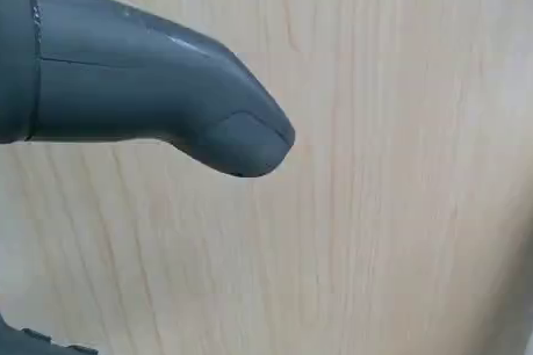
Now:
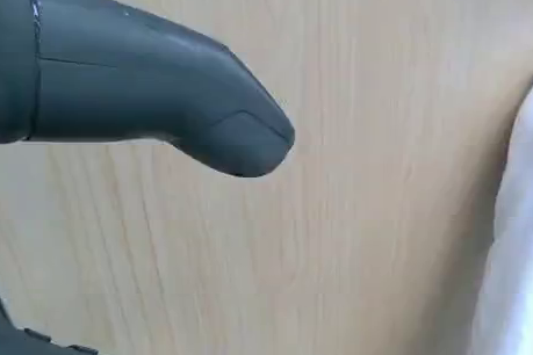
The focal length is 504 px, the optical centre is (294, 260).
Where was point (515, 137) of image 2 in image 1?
out of view
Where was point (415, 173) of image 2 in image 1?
[460, 217]
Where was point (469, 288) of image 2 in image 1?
[516, 334]
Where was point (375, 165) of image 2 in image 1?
[414, 210]
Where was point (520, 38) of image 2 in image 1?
out of view
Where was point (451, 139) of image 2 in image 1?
[505, 180]
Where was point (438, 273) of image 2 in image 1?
[481, 320]
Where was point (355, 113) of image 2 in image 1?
[394, 154]
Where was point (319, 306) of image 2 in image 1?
out of view
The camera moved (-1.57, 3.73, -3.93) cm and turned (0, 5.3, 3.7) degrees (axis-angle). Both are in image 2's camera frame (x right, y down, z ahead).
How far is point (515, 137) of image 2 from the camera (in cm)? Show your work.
Match in image 1: out of view, so can't triangulate
Estimated depth ≈ 51.3 cm
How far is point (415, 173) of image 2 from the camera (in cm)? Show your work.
Match in image 1: (460, 217)
Lens distortion: small
Corrected for the turn = (460, 217) rotated by (0, -5.3, -3.7) degrees = (407, 209)
Disparity in y = 209 - 173 = 36 px
Pixels from centre = 209 - 260 = -51 px
Depth = (focal length · move down - pixels from centre · move ahead) / disparity = (504 · 3.73 - (-51) · (-3.93)) / 36 = (1879.92 - 200.43) / 36 = 1679.49 / 36 = 46.7 cm
